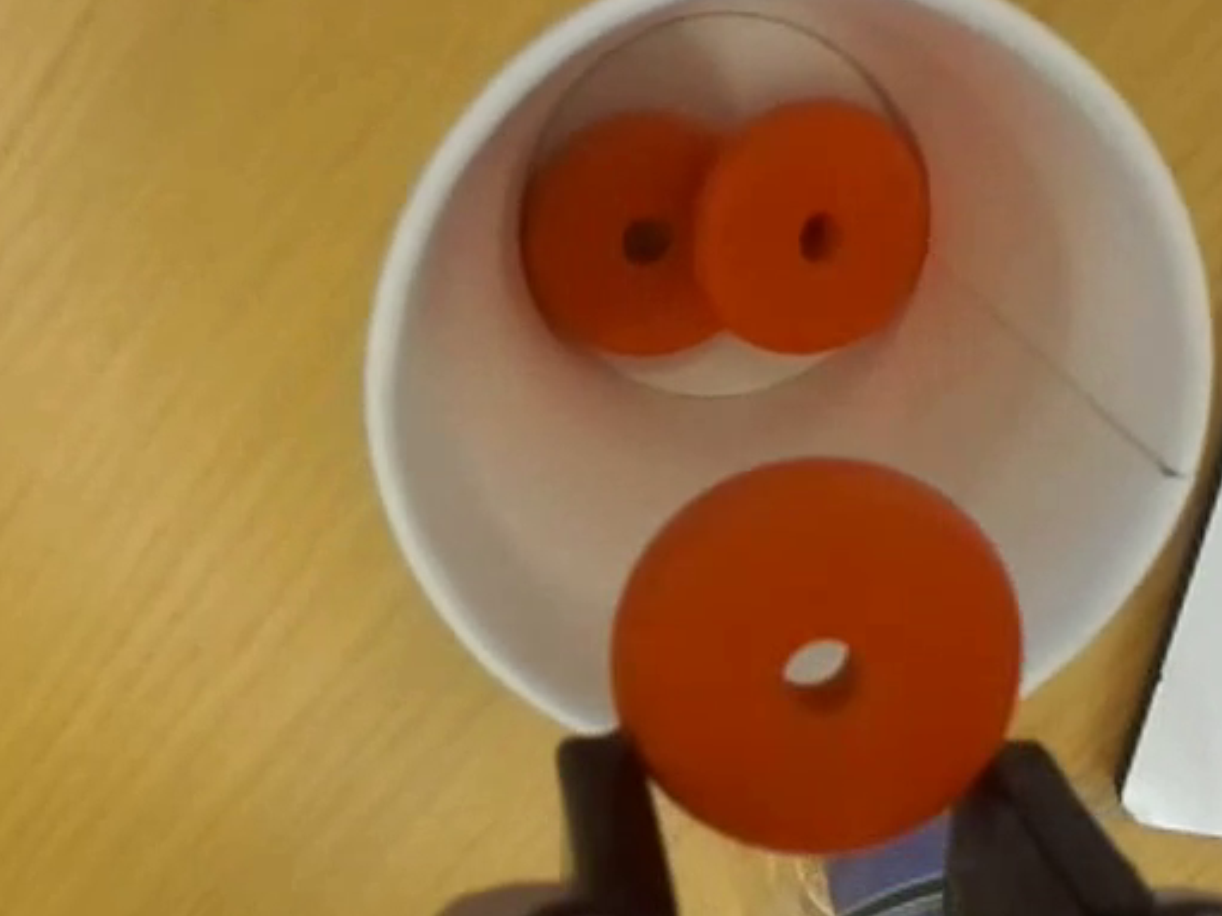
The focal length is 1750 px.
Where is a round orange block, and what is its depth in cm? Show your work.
Position in the image: (807, 744)
Opposite edges: (613, 656), (1019, 656)
Apparent size = 1019 - 613 = 406 px
Real size ~ 3.7 cm
Distance from the camera = focal length * real size / apparent size = 1750 * 3.7 / 406 = 15.9 cm
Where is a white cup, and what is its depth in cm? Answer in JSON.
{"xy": [1019, 393], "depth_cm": 22.3}
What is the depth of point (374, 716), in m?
0.321
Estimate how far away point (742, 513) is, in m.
0.161
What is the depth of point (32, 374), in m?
0.298
